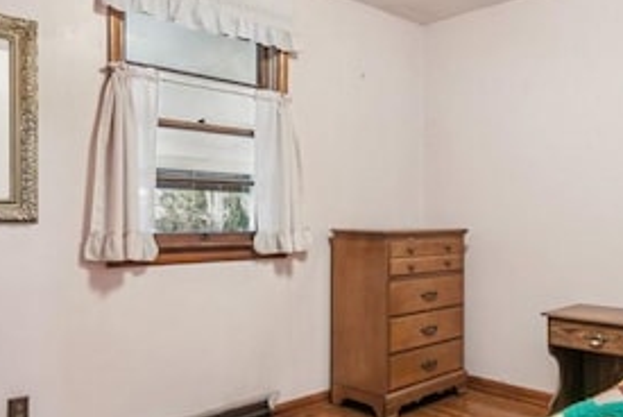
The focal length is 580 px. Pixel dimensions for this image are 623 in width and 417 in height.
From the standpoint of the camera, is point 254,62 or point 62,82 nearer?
point 62,82

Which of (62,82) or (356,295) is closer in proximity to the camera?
(62,82)

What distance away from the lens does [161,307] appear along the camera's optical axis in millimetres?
2814

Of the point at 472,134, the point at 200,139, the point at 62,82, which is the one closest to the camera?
the point at 62,82

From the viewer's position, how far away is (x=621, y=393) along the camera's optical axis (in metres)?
1.28

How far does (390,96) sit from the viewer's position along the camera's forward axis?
379cm

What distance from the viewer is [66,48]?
2587 millimetres

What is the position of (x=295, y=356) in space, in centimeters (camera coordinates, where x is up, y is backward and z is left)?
(-82, -328, 6)

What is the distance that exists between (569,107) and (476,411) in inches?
69.9

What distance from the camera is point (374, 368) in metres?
3.11

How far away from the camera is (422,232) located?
326 cm

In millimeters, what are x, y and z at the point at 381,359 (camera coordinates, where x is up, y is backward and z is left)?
(-802, -3073, -393)

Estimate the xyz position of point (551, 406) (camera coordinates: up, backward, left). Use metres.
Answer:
(-1.03, -2.85, -1.25)

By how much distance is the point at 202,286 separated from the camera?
2.94 meters

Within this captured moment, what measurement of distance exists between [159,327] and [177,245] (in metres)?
0.38

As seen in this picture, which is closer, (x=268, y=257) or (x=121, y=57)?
(x=121, y=57)

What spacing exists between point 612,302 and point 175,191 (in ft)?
7.55

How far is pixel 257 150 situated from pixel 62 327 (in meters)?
1.21

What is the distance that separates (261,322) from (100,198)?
1040 millimetres

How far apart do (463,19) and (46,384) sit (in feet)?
10.0

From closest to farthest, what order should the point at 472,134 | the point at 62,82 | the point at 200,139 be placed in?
the point at 62,82 < the point at 200,139 < the point at 472,134

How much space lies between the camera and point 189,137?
3.00 metres

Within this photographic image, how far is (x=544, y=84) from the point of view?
3.23 m
